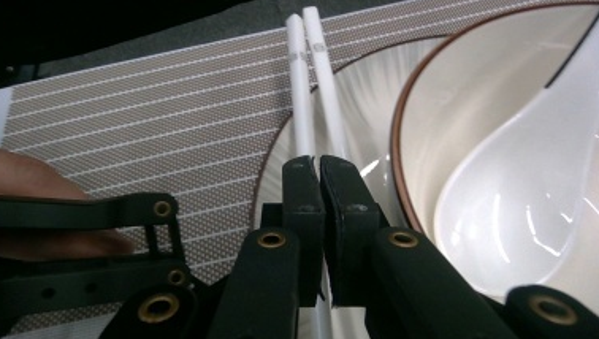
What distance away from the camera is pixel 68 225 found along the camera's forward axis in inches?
3.45

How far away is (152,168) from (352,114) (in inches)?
4.18

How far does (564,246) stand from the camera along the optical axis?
115mm

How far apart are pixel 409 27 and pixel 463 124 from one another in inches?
4.30

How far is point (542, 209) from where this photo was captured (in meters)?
0.116

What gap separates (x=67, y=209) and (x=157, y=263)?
0.030 metres

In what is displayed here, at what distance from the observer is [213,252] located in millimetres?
155

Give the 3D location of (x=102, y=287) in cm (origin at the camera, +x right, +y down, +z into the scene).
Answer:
(-5.5, 3.3, 9.5)

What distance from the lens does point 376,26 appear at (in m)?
0.215

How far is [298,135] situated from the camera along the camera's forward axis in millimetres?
126

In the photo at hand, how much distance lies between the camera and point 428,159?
12.5 centimetres

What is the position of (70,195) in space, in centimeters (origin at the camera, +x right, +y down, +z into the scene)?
(-8.7, 1.0, 12.7)

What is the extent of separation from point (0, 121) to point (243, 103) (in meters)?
0.151

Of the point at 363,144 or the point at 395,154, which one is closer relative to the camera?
the point at 395,154

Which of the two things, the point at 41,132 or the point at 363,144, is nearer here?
the point at 363,144

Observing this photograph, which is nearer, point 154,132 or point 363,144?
point 363,144

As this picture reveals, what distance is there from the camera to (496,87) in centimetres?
12.5
